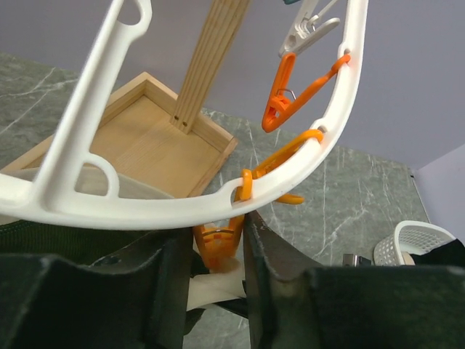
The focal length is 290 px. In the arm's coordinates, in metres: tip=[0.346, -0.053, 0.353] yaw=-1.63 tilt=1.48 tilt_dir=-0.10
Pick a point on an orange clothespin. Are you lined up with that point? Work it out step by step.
Orange clothespin: at (218, 238)
Where the gripper would land if it went straight down: (220, 210)
Error right in the picture ≈ -0.003 m
Error up in the picture ≈ -0.019 m
Picture right, in the arm's axes = (cos(yaw), sin(yaw)) = (cos(-1.63), sin(-1.63)) = (-0.059, -0.998)
Picture up, in the arm's axes = (-sin(yaw), cos(yaw)) = (0.998, -0.059)
Move = error right × picture right + error up × picture up = -0.003 × (-0.059, -0.998) + (-0.019) × (0.998, -0.059) = (-0.019, 0.004) m
New position = tip + move = (0.346, -0.053) + (-0.019, 0.004) = (0.327, -0.049) m
Length of the move = √((-0.019)² + 0.004²) = 0.019 m
Lined up (within 0.02 m)? 0.019 < 0.02, so yes
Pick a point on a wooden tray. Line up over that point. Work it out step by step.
Wooden tray: at (156, 142)
Where the gripper would land if it went straight down: (220, 210)
Error right in the picture ≈ -0.012 m
Error up in the picture ≈ 0.294 m
Picture right, in the arm's axes = (cos(yaw), sin(yaw)) = (cos(-1.63), sin(-1.63)) = (-0.059, -0.998)
Picture up, in the arm's axes = (-sin(yaw), cos(yaw)) = (0.998, -0.059)
Move = error right × picture right + error up × picture up = -0.012 × (-0.059, -0.998) + 0.294 × (0.998, -0.059) = (0.294, -0.005) m
New position = tip + move = (0.346, -0.053) + (0.294, -0.005) = (0.640, -0.058) m
Length of the move = √(0.294² + (-0.005)²) = 0.294 m
Lined up before moving (within 0.02 m)? 0.294 ≥ 0.02, so no
